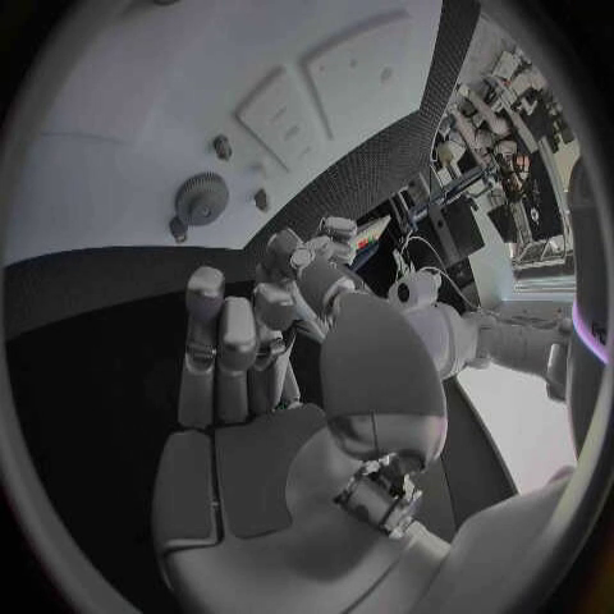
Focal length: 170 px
Input: What is the range offset of pixel <372, 191> behind the small grey toothed gear at <201, 195> in centimeters? Just the number.
Output: 26.8
Input: Tell me how far into the scene pixel <227, 255> sits, measured from the camera. In centimeters, please. Just the number.
Output: 32.4
Input: How far does pixel <321, 152> lie from the point of view of this shot in centimeters? Just the number.
Output: 19.9
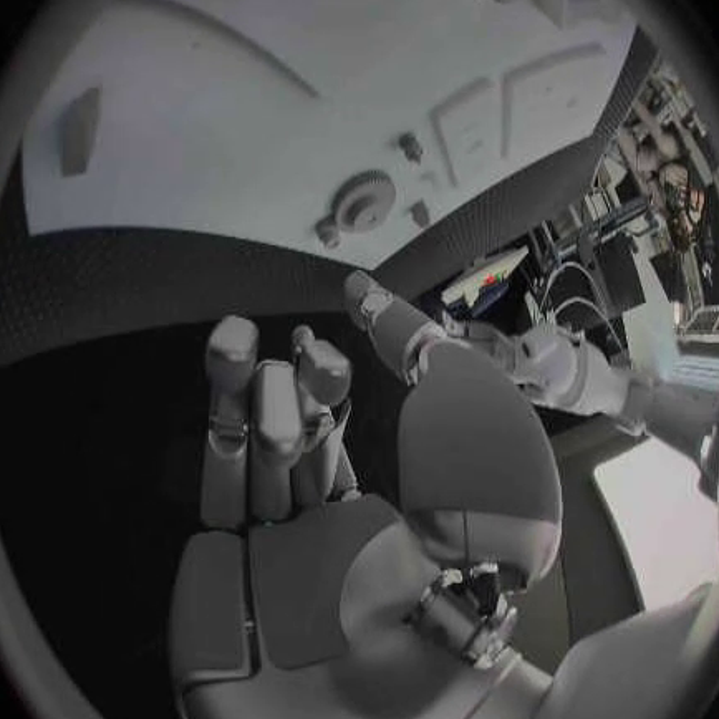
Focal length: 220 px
Input: What is the range offset of pixel <501, 216> behind pixel <178, 226> in centimeters? Just the number.
Output: 22.9
Input: Tell me how far into the scene pixel <390, 181> sits, measured from the camera. In centimeters, please. Just the number.
Output: 16.7
Input: How far does pixel <315, 126> lie from the point of view of this shot in centimeters? Just the number.
Output: 10.7
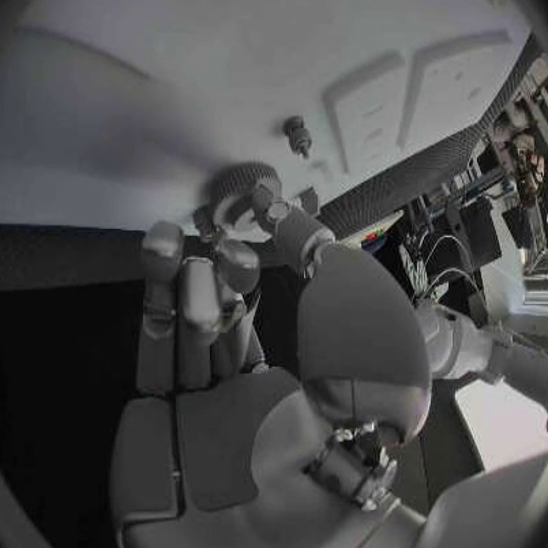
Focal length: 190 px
Input: What is the range offset of pixel <209, 196> behind pixel <171, 156> in centimeters? Just the number.
Output: 5.2
Input: Tell me how far into the scene the small dark peg at <299, 138> sits, measured from the camera. In centimeters, please. Just the number.
Output: 9.3
Input: How far does pixel <120, 229> lie from the point of view of this shot in centimeters? Just the number.
Output: 11.9
